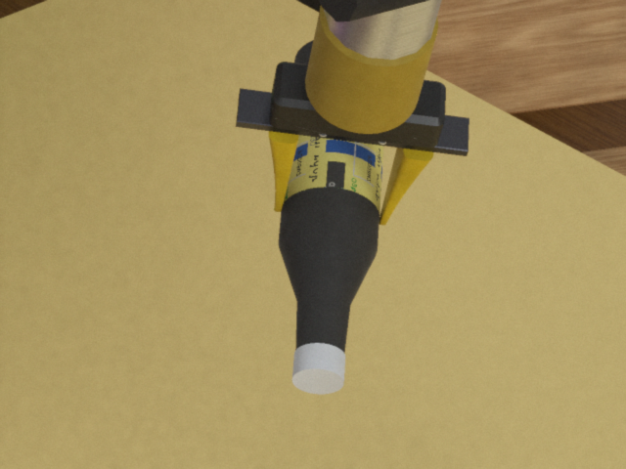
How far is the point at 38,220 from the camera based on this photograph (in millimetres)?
1675

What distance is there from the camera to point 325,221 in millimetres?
1250

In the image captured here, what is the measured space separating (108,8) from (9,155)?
26.3 cm

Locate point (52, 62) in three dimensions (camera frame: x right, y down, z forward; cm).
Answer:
(-23.3, -15.4, 189.0)

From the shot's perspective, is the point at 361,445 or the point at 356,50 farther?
the point at 361,445

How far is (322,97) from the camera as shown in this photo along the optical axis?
1150 millimetres

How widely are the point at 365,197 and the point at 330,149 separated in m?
0.037

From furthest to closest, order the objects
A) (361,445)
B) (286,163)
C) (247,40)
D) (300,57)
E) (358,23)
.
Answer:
(247,40), (361,445), (300,57), (286,163), (358,23)

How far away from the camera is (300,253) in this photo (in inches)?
49.24

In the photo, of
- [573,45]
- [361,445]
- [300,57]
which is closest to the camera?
[300,57]

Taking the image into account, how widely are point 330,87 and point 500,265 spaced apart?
479mm

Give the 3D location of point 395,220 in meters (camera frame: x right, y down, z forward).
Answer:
(0.064, -0.011, 1.646)

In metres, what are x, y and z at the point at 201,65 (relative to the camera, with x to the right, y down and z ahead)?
(-0.098, -0.149, 1.869)

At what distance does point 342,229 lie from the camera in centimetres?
125.0

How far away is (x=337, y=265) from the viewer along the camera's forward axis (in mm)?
1244

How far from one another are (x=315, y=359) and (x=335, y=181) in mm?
115

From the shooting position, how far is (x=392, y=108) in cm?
114.5

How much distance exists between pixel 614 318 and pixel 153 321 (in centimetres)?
33.5

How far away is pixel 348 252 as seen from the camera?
124.9 centimetres

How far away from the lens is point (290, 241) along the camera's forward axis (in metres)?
1.258

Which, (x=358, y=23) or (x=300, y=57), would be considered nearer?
(x=358, y=23)

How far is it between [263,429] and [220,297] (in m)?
0.161

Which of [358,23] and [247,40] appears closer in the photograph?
[358,23]
